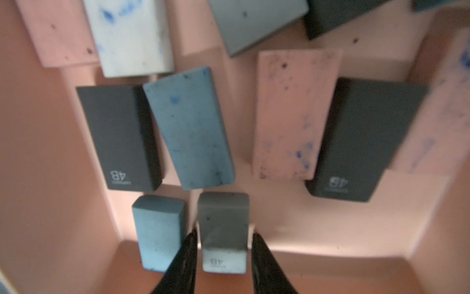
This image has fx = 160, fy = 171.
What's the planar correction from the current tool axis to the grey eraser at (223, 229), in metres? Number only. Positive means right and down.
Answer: [-0.002, -0.018]
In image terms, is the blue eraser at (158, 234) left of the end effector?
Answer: yes
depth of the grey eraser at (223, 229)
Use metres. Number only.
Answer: 0.082
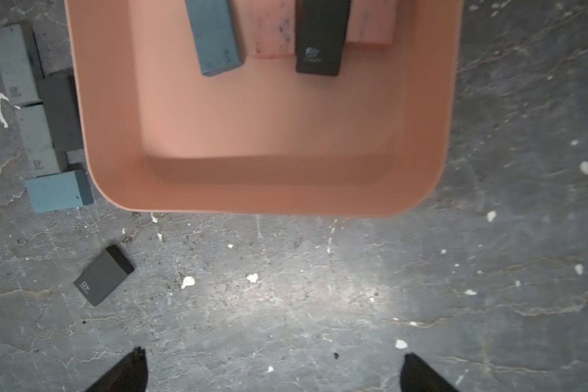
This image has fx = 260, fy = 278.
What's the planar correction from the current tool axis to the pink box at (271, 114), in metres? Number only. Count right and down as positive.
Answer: [-0.005, -0.066]
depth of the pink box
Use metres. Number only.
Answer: 0.169
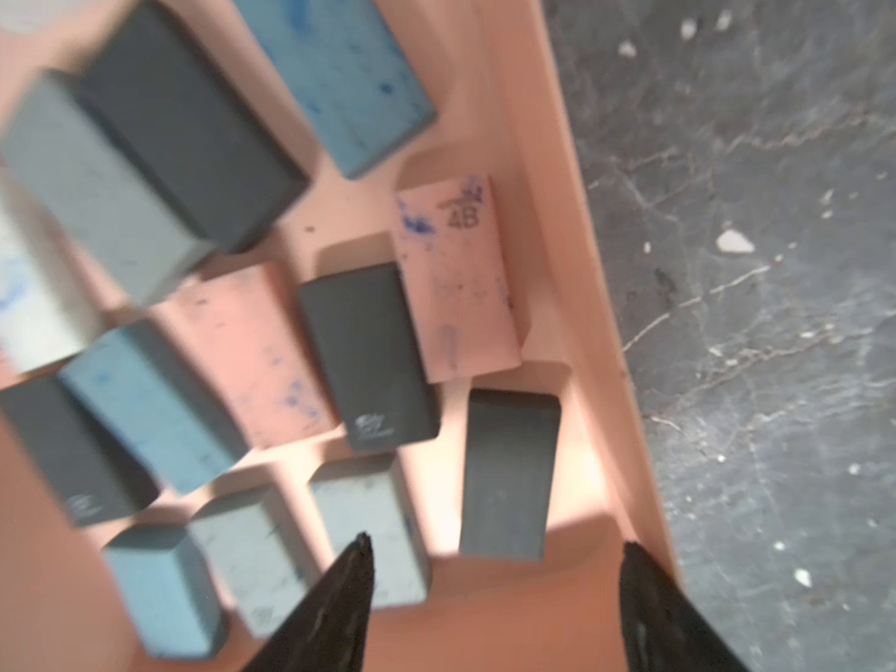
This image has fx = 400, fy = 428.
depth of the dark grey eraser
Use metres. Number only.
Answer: 0.117
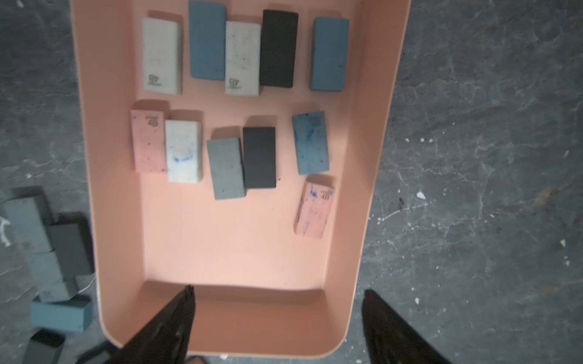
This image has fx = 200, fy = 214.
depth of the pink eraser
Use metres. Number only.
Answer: 0.171
